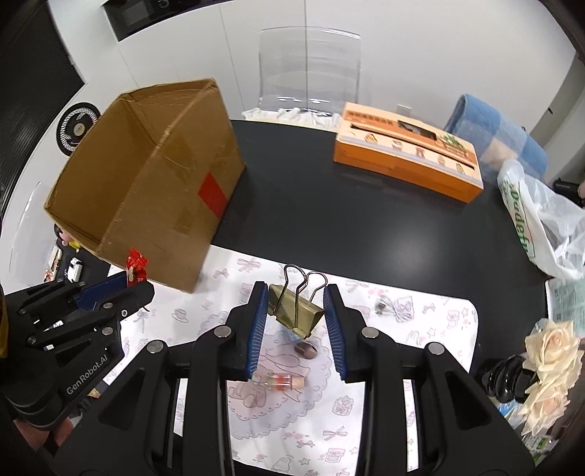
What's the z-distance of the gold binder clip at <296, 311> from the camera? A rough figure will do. 13 centimeters
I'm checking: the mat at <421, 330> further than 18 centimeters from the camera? yes
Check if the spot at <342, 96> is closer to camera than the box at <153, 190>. no
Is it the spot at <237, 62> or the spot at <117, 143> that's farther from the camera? the spot at <237, 62>
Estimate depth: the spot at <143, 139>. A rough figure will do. 43 centimeters
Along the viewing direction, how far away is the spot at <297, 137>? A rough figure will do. 50 centimeters
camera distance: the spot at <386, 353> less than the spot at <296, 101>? yes
